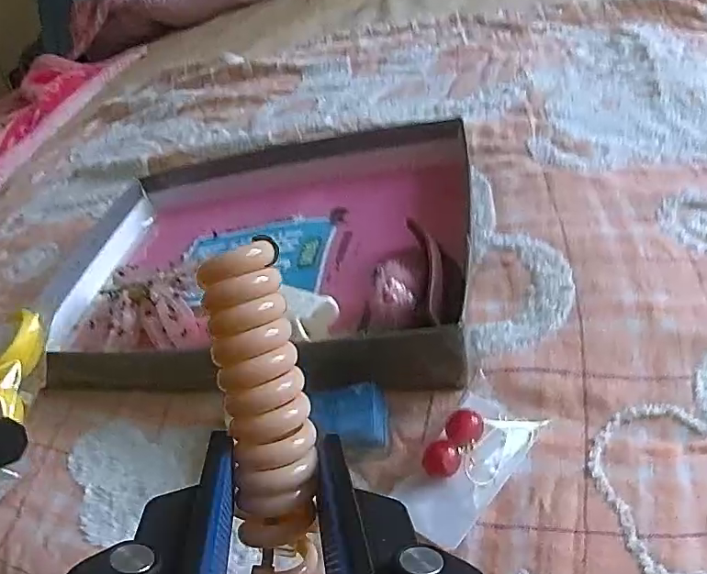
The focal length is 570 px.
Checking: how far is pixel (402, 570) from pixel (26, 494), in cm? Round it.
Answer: 31
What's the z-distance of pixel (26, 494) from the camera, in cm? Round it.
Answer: 29
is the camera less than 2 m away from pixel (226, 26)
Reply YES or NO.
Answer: YES
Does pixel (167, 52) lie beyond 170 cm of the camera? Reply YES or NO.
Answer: NO
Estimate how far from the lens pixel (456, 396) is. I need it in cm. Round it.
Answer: 27
